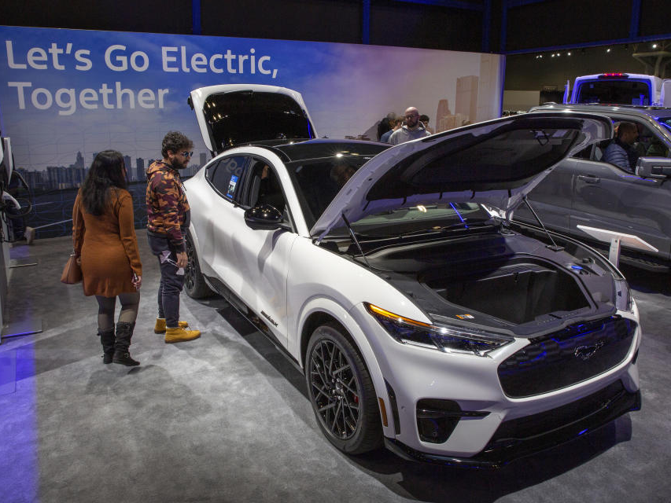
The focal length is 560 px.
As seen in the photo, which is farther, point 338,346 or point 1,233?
point 1,233

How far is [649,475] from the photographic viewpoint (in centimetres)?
279

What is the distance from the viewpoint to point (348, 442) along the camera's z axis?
9.32 feet

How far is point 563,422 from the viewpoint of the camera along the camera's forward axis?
8.40 feet

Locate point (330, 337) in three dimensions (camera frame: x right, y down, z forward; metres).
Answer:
(-0.02, 0.43, 2.80)

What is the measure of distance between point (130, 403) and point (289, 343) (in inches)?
43.1

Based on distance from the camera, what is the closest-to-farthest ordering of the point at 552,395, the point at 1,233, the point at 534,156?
the point at 552,395, the point at 534,156, the point at 1,233

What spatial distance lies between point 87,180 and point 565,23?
34.9 ft

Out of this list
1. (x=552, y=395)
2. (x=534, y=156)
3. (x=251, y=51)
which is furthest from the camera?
(x=251, y=51)

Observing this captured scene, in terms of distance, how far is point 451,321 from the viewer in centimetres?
241

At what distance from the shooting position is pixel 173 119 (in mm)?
8411

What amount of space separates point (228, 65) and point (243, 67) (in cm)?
25

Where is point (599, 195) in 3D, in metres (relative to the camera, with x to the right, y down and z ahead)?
(2.79, -0.60, 5.91)

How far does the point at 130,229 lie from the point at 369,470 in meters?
2.12

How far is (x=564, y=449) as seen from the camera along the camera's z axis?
9.72 feet

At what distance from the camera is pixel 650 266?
535cm

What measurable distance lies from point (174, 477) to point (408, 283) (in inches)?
59.7

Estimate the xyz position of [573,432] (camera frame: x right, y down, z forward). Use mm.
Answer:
(1090, 829, 2554)

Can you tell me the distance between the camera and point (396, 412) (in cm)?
245

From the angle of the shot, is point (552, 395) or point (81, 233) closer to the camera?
point (552, 395)

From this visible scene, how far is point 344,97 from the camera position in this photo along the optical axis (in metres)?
9.70

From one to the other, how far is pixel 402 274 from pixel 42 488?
2.06 meters

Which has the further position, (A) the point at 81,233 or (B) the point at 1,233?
(B) the point at 1,233
